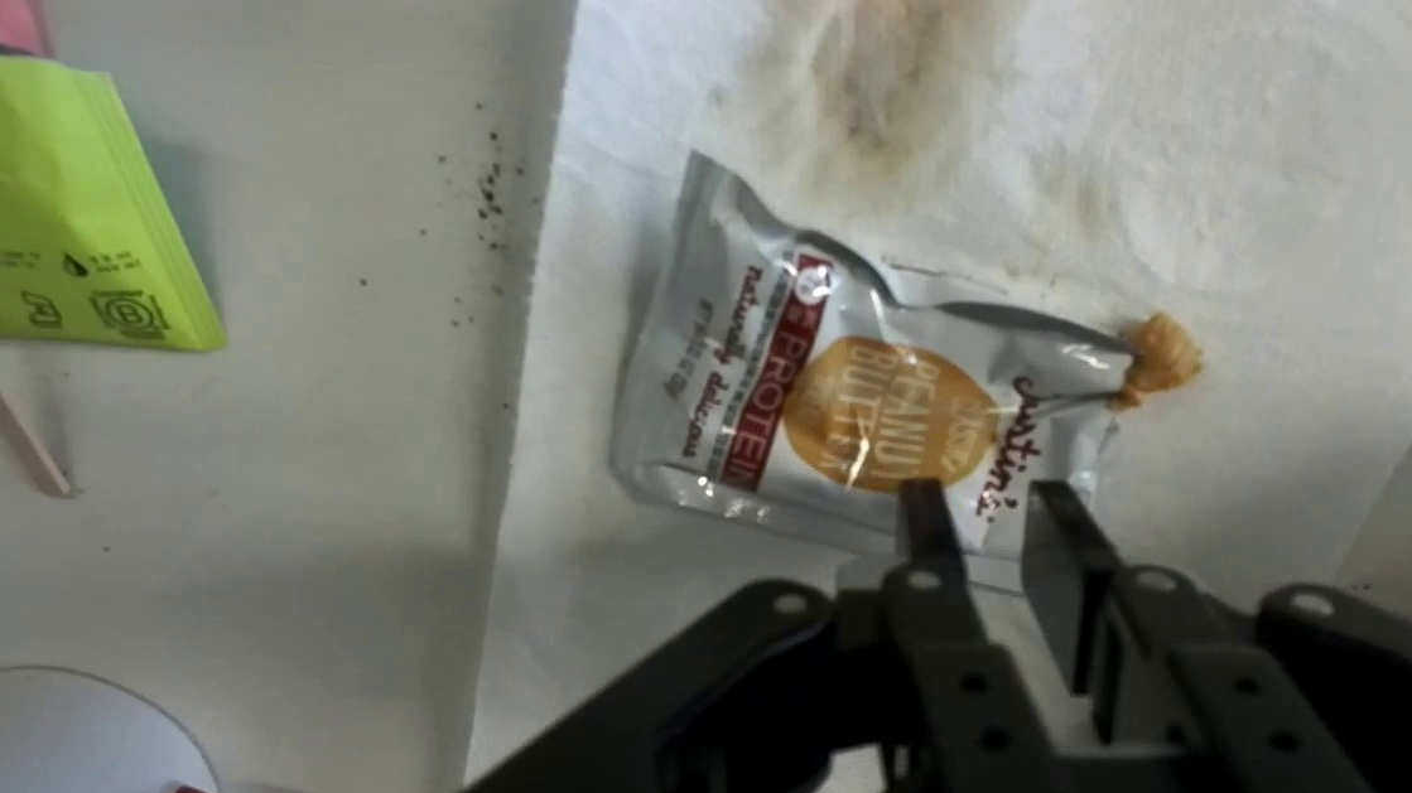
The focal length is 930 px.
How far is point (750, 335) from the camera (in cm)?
18.0
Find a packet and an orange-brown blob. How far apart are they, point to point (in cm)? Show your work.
Packet: pixel (871, 402), depth ≈ 18.7 cm
Orange-brown blob: pixel (1165, 361), depth ≈ 18.5 cm
Gap in the image plane ≈ 5.9 cm
Depth gap = 18.7 - 18.5 = 0.2 cm
Total distance = sqrt(gap in the image plane^2 + depth gap^2) = sqrt(5.9^2 + 0.2^2) = 5.9 cm
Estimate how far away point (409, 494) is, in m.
0.205
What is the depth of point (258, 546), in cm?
21.1
